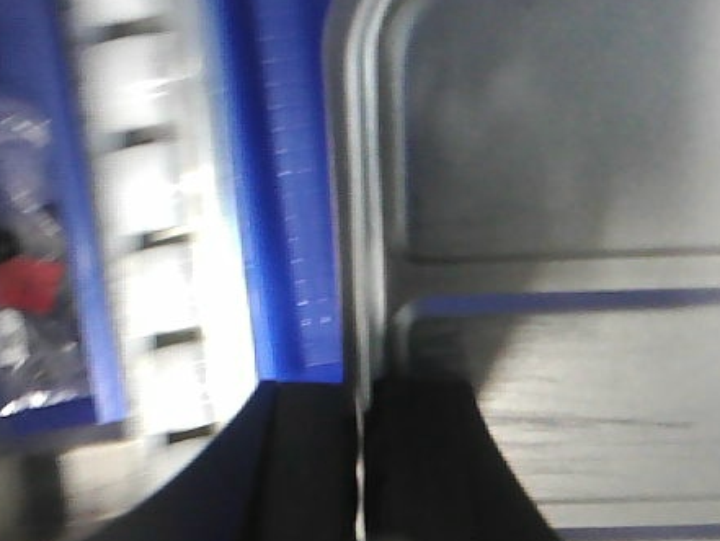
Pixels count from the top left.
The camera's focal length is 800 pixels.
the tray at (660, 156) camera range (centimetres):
11.3
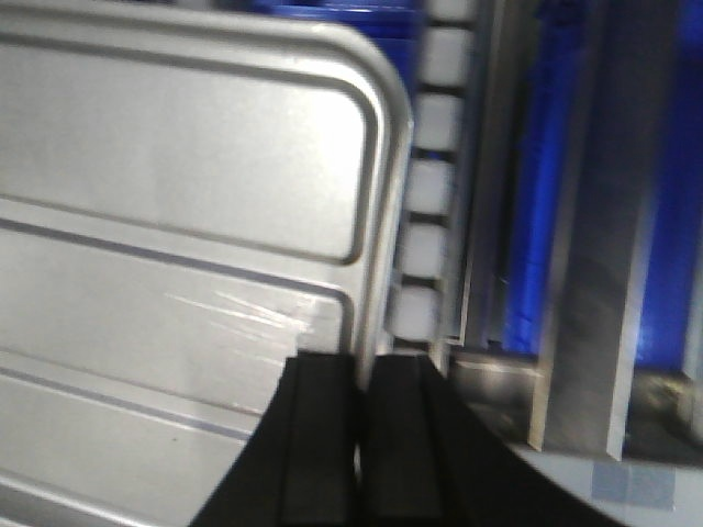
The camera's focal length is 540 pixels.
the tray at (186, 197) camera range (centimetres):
13.0
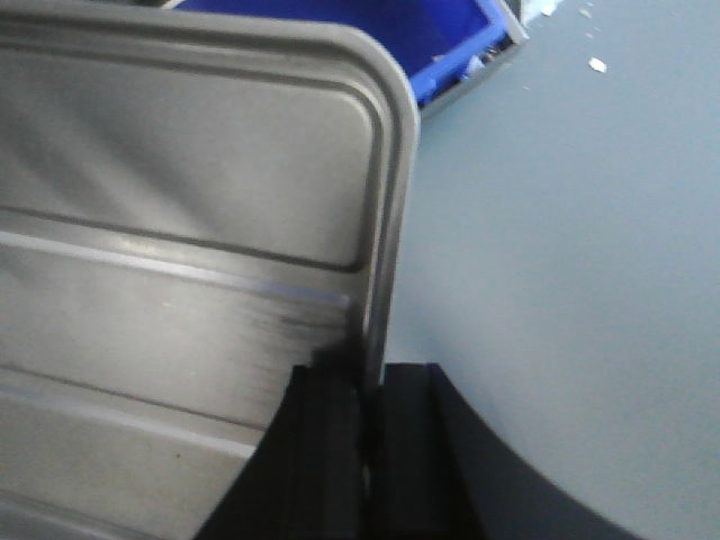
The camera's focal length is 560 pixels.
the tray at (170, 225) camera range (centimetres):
13.8
